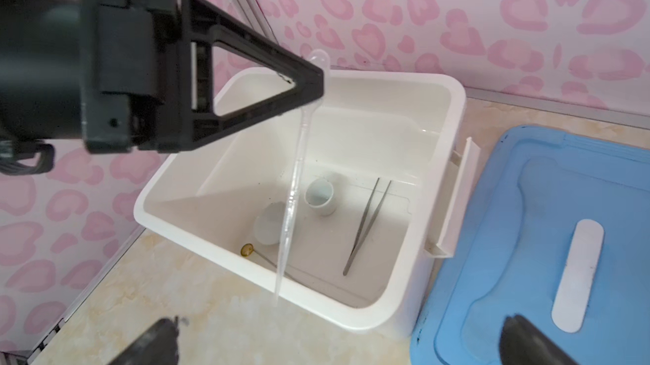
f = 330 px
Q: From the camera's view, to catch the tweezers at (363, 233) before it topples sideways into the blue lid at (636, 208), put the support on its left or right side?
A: right
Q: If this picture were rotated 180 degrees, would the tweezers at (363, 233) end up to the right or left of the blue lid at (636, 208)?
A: right
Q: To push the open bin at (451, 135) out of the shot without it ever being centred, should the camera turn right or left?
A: left
